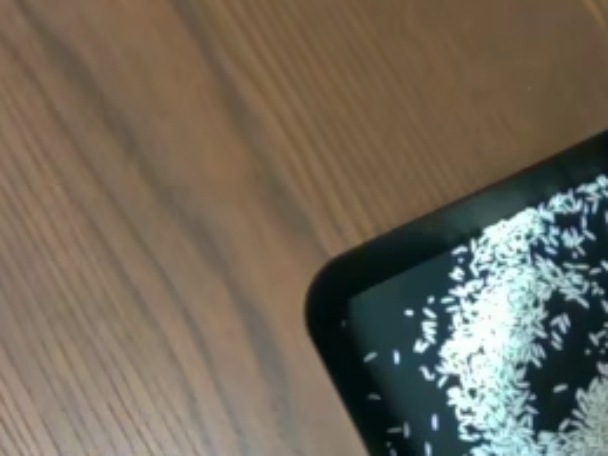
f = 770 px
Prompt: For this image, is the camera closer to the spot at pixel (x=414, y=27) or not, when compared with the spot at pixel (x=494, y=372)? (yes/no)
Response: no

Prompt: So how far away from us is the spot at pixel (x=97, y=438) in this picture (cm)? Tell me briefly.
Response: I'd estimate 34.9 centimeters.

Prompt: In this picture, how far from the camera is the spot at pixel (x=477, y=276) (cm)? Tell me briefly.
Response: It's 35.3 centimeters away.

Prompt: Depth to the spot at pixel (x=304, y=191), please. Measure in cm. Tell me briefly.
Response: About 37.6 centimeters from the camera.

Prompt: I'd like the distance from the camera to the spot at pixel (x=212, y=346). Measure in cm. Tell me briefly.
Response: It's 35.7 centimeters away.

